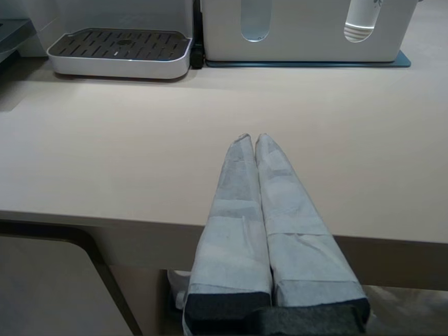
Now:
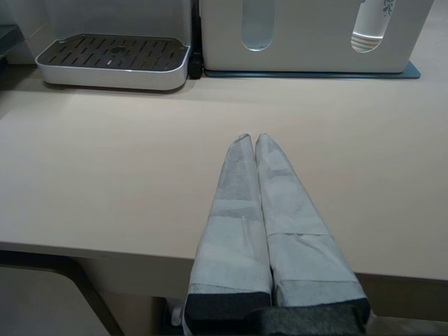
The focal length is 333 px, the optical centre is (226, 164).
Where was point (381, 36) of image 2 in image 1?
[372, 27]
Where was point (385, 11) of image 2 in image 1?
[375, 2]
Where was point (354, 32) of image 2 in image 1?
[346, 23]
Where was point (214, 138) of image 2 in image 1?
[215, 122]
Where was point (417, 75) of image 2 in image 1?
[408, 64]
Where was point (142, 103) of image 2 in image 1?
[147, 91]
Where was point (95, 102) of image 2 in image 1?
[103, 91]
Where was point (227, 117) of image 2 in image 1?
[227, 103]
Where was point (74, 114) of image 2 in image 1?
[84, 101]
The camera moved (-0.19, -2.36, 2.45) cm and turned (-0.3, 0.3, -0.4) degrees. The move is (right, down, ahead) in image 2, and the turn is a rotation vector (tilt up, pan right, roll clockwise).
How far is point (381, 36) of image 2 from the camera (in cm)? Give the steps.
Same point in image 1: (372, 27)
Lens distortion: small
Corrected for the turn = (372, 27) rotated by (0.3, -0.3, 0.4) degrees = (371, 26)
Parallax in x = 371 - 381 = -10 px
Pixels from centre = 371 - 226 = 145 px
Depth = (focal length * move right - pixels from centre * move ahead) / parallax = (333 * (-0.19) - 145 * 2.45) / (-10) = (-63.27 - 355.25) / (-10) = -418.52 / (-10) = 41.9 cm
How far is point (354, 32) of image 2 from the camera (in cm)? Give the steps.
Same point in image 1: (346, 23)
Lens distortion: small
Corrected for the turn = (346, 23) rotated by (0.3, -0.3, 0.4) degrees = (345, 22)
Parallax in y = 22 - 32 = -10 px
Pixels from centre = 22 - 164 = -142 px
Depth = (focal length * move down - pixels from centre * move ahead) / parallax = (333 * (-2.36) - (-142) * 2.45) / (-10) = (-785.88 - (-347.9)) / (-10) = -437.98 / (-10) = 43.8 cm
